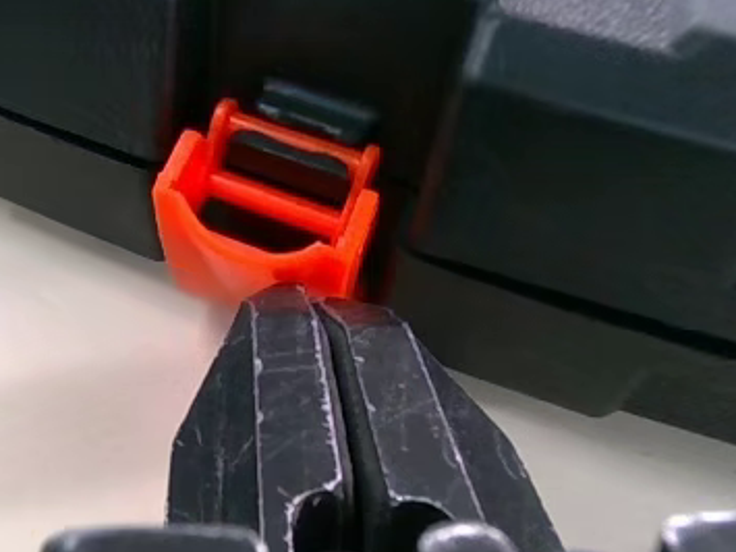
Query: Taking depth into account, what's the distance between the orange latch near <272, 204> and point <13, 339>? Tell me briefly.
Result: About 53 millimeters.
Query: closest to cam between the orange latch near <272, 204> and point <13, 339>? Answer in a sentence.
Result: The orange latch near <272, 204> is closest.
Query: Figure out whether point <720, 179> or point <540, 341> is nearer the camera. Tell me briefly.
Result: Should be point <720, 179>.
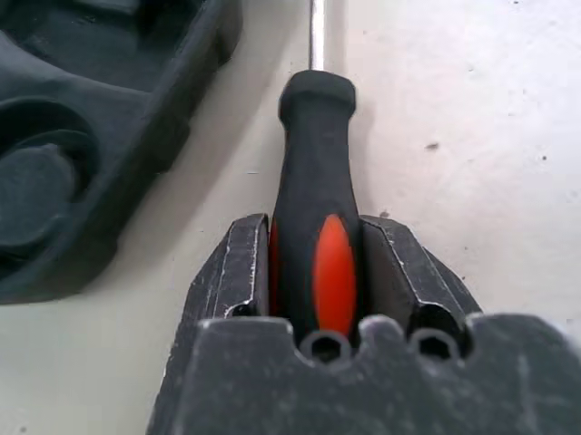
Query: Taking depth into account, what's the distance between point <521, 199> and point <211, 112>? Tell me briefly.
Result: About 98 millimeters.
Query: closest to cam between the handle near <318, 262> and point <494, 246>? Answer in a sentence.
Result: The handle near <318, 262> is closest.
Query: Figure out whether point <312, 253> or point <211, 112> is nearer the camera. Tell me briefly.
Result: Should be point <312, 253>.
